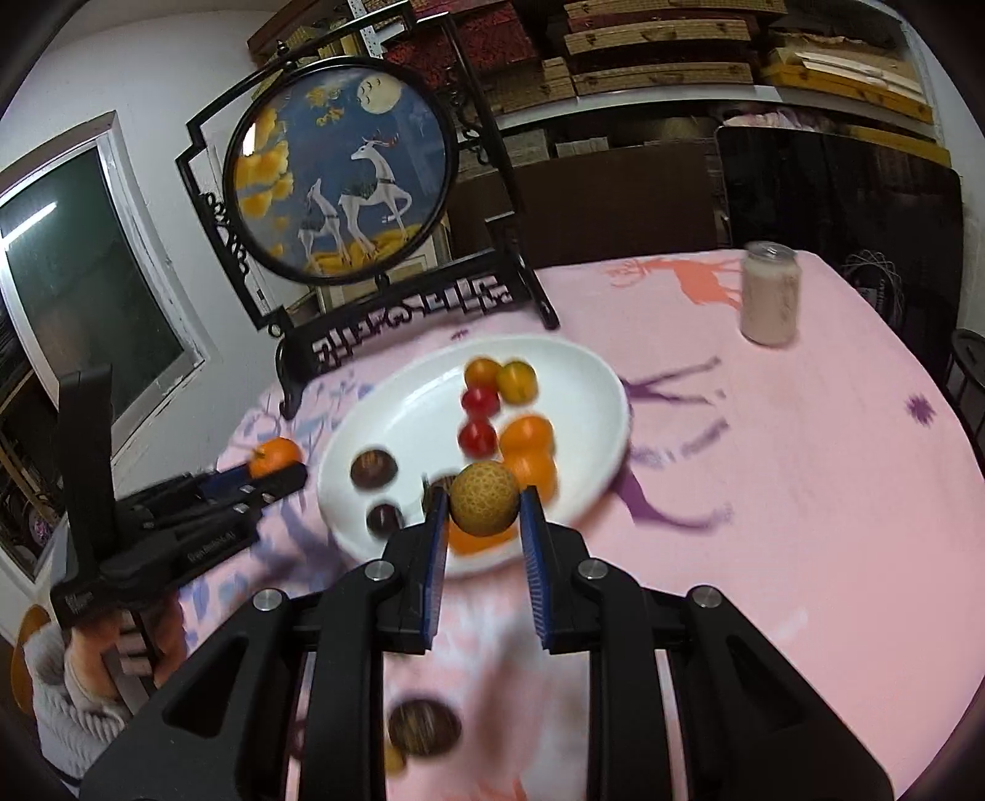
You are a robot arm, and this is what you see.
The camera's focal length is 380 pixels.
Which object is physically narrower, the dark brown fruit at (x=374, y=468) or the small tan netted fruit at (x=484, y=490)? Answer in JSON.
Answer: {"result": "small tan netted fruit"}
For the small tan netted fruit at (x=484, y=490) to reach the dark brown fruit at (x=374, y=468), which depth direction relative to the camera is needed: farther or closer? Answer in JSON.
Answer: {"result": "farther"}
